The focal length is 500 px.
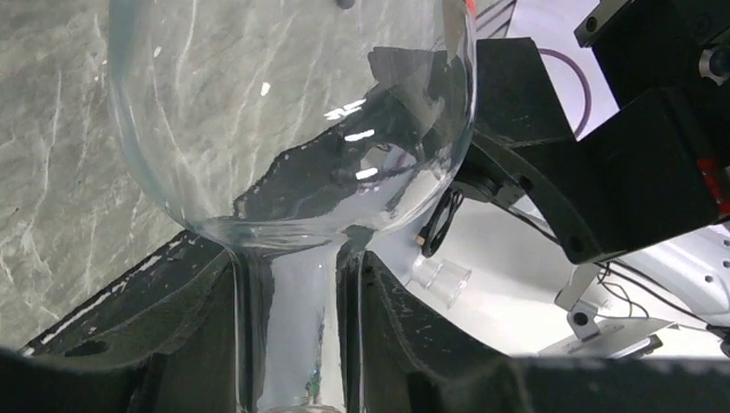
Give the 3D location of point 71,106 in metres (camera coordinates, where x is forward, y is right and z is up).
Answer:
(0.201, -0.126, 0.043)

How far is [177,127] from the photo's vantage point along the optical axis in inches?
3.81

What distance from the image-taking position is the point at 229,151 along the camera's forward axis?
0.098m

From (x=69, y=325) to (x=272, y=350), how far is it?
0.676 feet

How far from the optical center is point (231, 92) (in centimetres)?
9.5

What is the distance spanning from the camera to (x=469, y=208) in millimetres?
1145

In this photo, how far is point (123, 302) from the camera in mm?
290

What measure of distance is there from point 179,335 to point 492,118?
0.159 meters

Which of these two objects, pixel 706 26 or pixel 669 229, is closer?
pixel 706 26

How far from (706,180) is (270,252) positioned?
0.145 metres

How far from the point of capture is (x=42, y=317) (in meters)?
0.243

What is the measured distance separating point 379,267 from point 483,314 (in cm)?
126.8

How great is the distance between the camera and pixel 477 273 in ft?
4.108

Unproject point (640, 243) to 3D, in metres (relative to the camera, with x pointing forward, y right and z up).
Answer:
(0.195, 0.104, -0.014)

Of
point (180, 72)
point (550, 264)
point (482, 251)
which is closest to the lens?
point (180, 72)

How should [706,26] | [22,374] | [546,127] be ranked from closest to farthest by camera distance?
[22,374]
[706,26]
[546,127]

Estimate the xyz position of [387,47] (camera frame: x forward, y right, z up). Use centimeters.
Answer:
(10.3, 0.4, 3.3)

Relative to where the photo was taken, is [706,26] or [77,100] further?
[77,100]

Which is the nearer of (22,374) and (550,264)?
(22,374)

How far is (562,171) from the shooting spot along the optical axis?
20.4cm

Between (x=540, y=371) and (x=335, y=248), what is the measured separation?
3.28 inches

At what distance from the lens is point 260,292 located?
0.115m

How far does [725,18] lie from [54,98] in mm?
239
